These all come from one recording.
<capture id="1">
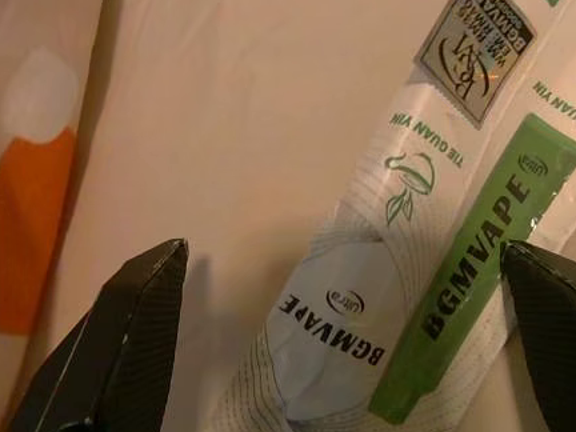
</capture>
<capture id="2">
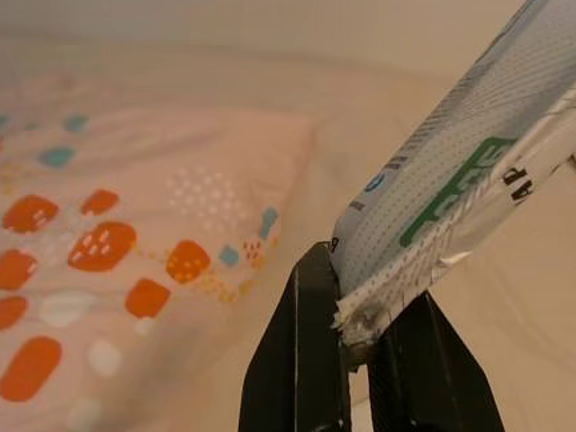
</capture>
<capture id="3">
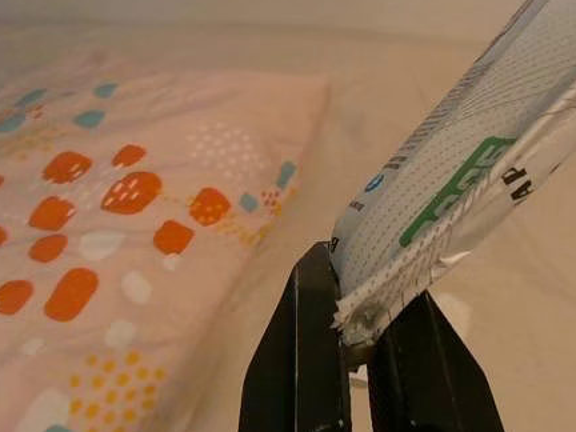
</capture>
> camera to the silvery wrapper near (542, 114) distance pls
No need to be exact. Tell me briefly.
Depth: 3 inches.
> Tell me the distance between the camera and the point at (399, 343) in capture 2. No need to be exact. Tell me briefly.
Roughly 3 inches from the viewpoint.
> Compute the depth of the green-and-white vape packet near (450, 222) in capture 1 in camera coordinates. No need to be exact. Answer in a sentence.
That's 4 inches.
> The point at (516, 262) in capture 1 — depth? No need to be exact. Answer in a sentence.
It's roughly 4 inches from the lens.
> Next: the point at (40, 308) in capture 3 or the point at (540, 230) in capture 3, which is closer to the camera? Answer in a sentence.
It's the point at (40, 308) in capture 3.
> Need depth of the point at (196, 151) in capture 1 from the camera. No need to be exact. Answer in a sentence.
It's 6 inches away.
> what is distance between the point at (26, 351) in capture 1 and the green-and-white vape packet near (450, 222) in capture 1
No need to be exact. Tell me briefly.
Roughly 4 inches.
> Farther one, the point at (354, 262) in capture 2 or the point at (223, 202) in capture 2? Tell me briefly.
Probably the point at (223, 202) in capture 2.
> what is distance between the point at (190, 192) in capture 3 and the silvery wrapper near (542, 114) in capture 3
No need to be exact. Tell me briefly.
Around 14 inches.
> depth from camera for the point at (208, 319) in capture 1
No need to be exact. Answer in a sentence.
I'd estimate 5 inches.
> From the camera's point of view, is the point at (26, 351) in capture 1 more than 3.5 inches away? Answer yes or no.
yes
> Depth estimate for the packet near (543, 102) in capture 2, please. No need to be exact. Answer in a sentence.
That's 3 inches.
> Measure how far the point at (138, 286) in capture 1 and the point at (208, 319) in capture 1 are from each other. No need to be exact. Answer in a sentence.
The distance is about 2 inches.
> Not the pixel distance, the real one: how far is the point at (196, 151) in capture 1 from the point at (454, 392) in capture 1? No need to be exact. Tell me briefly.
Approximately 3 inches.
